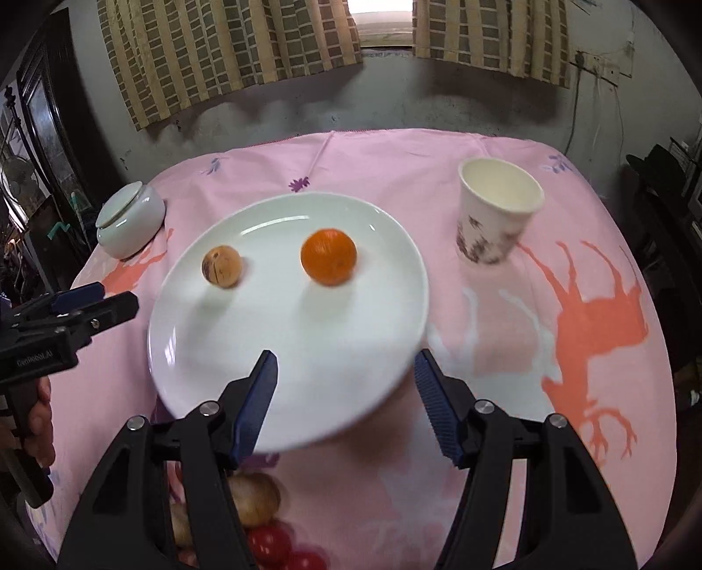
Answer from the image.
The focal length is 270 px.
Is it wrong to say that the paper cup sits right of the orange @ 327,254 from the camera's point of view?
no
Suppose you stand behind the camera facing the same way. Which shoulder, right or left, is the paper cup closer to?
right
